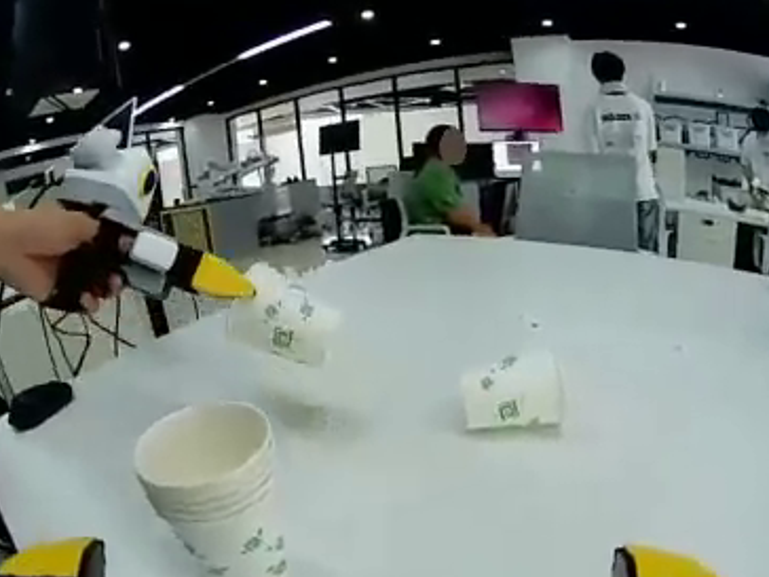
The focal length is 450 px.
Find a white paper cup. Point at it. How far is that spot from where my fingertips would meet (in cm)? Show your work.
Where the fingertips would meet: pixel (392, 517), depth ≈ 12.8 cm
White paper cup: pixel (518, 389), depth ≈ 33.6 cm
Ahead = object depth - fingertip depth = 33.6 - 12.8 = 20.8 cm
Right of the fingertips ≈ 11.8 cm
Down from the fingertips ≈ -1.2 cm
Distance = sqrt(ahead^2 + right^2 + down^2) = sqrt(20.8^2 + 11.8^2 + (-1.2)^2) = 23.9 cm
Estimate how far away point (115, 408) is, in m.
0.462
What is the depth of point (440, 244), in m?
1.147
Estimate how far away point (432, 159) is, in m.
2.504
